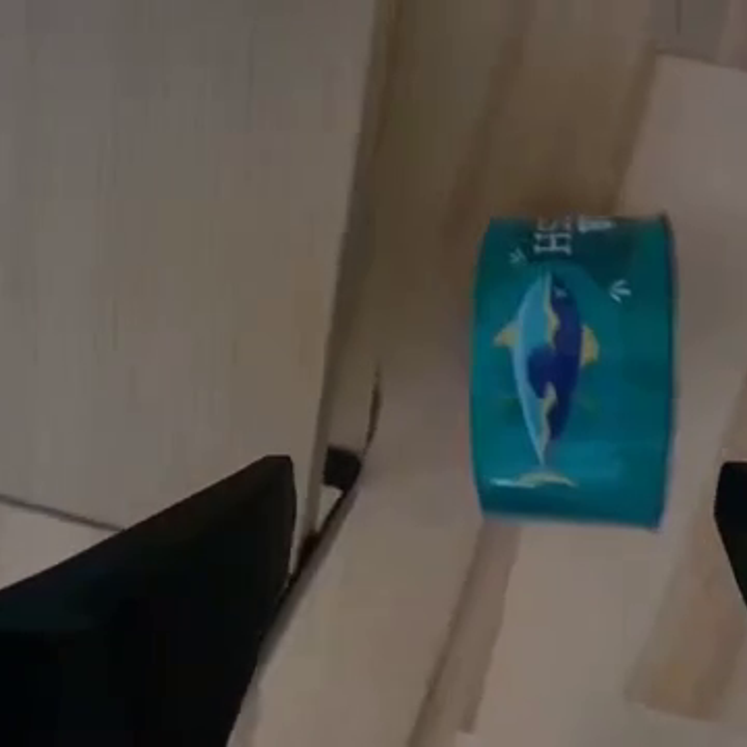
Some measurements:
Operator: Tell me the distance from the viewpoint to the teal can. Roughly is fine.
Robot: 0.11 m
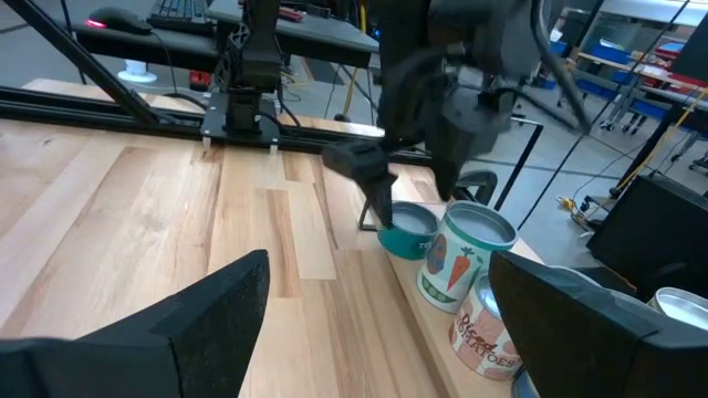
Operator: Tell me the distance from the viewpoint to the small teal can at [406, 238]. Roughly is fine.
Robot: 0.38 m
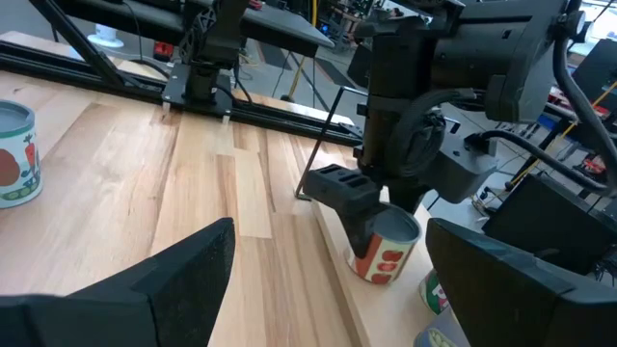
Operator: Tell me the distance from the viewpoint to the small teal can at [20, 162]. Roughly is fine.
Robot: 0.30 m
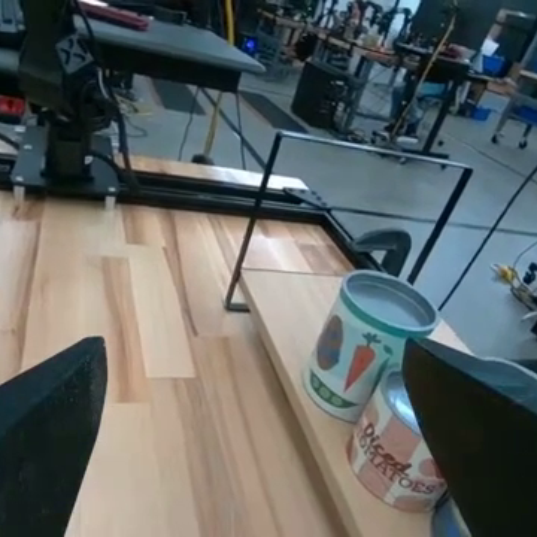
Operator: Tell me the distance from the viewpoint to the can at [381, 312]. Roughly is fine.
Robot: 0.31 m
